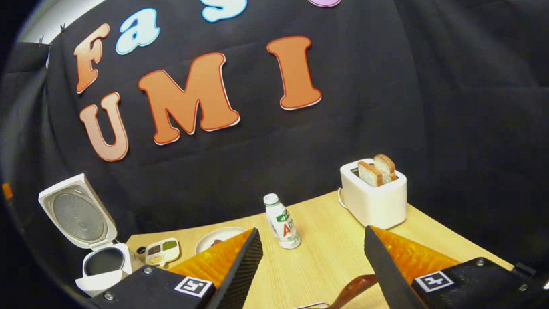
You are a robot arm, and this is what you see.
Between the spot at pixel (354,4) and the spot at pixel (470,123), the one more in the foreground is the spot at pixel (470,123).
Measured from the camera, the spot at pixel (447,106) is 62.0 centimeters away.
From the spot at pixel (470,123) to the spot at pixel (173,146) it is 113.5 centimeters.
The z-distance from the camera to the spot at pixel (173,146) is 76.6 centimeters.
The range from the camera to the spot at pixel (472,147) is 55.1 centimeters.
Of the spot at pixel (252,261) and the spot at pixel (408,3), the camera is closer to the spot at pixel (252,261).
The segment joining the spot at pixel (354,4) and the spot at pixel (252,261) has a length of 99.8 centimeters.
